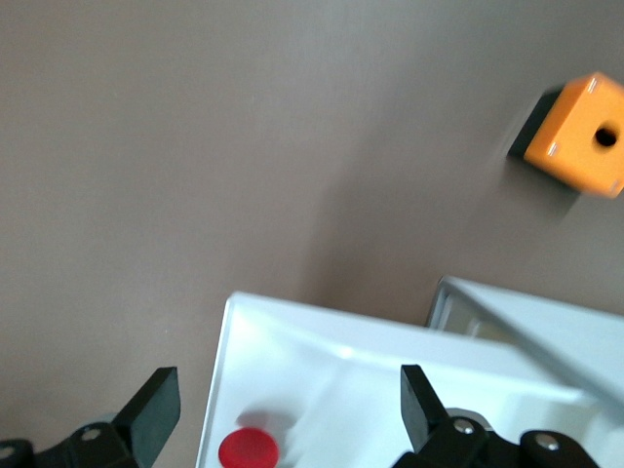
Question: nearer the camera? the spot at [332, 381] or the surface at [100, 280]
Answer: The spot at [332, 381].

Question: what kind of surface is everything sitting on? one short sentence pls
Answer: It's a plain, smooth brownish-grey surface.

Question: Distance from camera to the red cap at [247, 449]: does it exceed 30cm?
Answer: No.

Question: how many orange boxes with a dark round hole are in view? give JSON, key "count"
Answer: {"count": 1}

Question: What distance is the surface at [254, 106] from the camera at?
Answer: Around 36.0cm.

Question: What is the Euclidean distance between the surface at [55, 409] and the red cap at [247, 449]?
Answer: Around 30.6cm.

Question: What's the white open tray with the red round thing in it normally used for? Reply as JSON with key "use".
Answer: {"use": "holding or sorting small items"}

